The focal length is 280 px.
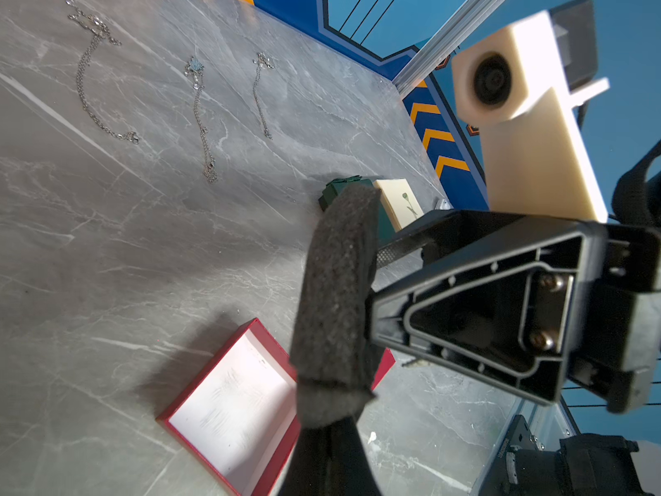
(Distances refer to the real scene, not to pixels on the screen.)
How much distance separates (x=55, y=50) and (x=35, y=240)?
0.160 meters

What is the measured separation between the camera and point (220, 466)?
19.5 cm

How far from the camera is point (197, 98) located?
0.300 m

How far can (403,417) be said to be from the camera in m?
0.320

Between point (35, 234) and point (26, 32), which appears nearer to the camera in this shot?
point (35, 234)

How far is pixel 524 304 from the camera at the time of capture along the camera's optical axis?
0.351 ft

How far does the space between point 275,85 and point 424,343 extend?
40.3cm

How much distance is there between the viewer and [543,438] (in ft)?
1.687

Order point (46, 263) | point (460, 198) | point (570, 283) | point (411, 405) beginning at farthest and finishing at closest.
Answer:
point (460, 198) > point (411, 405) > point (46, 263) > point (570, 283)

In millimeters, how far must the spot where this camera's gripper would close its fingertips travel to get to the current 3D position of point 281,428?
166

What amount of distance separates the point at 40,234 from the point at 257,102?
0.870 feet

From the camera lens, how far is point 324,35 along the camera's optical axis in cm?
57.5

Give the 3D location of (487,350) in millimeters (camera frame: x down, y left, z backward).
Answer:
(39, -64, -114)

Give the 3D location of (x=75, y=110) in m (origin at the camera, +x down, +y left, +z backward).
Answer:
(-0.103, 0.203, -0.218)

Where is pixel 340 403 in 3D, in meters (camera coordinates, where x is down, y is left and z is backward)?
(0.035, -0.002, -0.067)

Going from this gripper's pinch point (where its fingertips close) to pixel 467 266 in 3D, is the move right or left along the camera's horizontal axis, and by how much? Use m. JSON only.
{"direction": "right", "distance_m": 0.048}

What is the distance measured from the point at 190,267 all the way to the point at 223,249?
33mm

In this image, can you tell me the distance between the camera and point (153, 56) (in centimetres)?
28.3

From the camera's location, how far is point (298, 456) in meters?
0.067

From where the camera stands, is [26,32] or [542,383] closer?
[542,383]

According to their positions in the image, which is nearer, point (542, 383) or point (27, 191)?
point (542, 383)

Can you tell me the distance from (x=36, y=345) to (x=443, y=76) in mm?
866

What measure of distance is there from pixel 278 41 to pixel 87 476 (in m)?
0.525

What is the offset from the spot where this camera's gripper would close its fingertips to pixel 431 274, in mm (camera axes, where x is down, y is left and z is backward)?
(-40, -36, -3)

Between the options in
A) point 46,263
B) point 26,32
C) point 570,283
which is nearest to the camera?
point 570,283

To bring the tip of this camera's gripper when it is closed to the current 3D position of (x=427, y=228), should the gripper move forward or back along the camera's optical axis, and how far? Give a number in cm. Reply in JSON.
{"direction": "forward", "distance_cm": 4.9}

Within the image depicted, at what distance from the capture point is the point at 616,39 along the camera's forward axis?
0.515 meters
